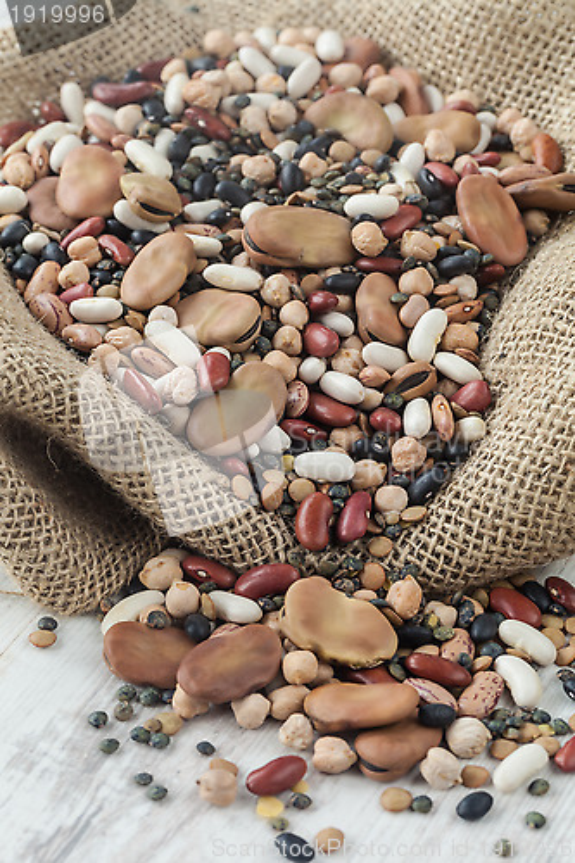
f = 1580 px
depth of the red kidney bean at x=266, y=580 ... 39 centimetres
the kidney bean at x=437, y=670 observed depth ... 37 centimetres
